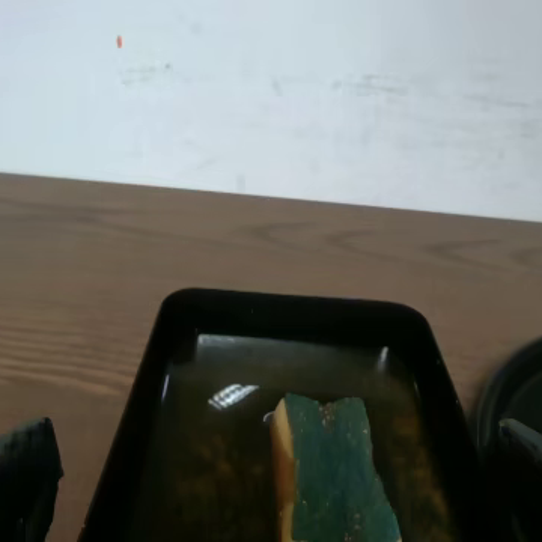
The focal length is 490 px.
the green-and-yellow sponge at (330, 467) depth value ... 9.7 in.
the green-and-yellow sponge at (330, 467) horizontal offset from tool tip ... Right: 1.2 in.
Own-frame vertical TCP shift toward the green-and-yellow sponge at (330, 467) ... Down.
